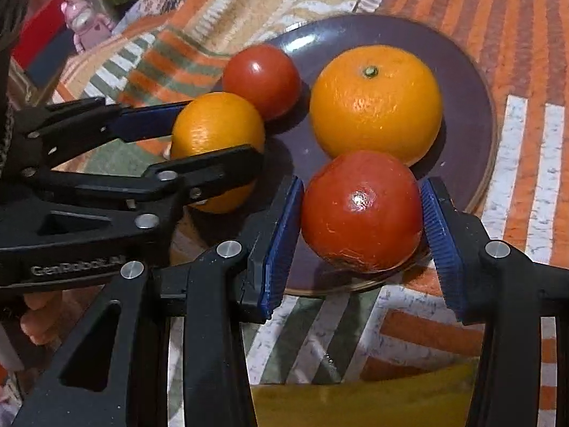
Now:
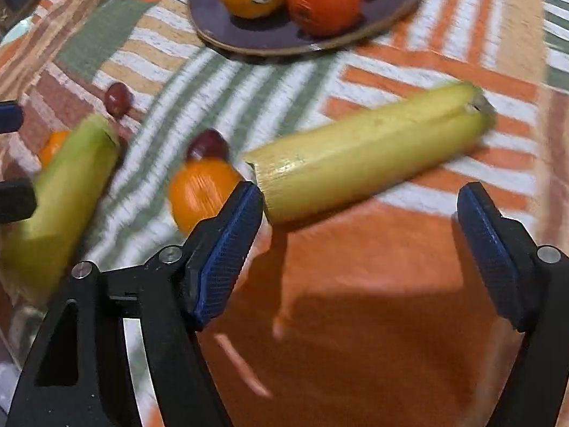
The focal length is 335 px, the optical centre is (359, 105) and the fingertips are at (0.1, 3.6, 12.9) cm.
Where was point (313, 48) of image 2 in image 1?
[352, 288]
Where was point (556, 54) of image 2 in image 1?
out of view
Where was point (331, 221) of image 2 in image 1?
out of view
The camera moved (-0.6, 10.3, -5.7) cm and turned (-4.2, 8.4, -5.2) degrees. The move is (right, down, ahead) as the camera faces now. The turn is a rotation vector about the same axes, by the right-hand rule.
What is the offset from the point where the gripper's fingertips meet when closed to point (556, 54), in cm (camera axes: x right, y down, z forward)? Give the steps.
Match in image 1: out of view, so can't triangulate
Estimated depth ≈ 18.3 cm
Right of the camera ≈ 12.5 cm
Down from the camera ≈ -3.3 cm
Offset = (right, down, depth) - fingertips = (12.5, -3.3, 18.3) - (0.1, 3.6, 12.9) = (12.4, -6.9, 5.4) cm
Between the fingers? no
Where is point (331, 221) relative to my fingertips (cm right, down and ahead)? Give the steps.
Match in image 1: out of view, so can't triangulate
Estimated depth ≈ 13.9 cm
Right of the camera ≈ -1.2 cm
Down from the camera ≈ 5.0 cm
Offset = (right, down, depth) - fingertips = (-1.2, 5.0, 13.9) - (0.1, 3.6, 12.9) = (-1.3, 1.4, 1.0) cm
Between the fingers? maybe
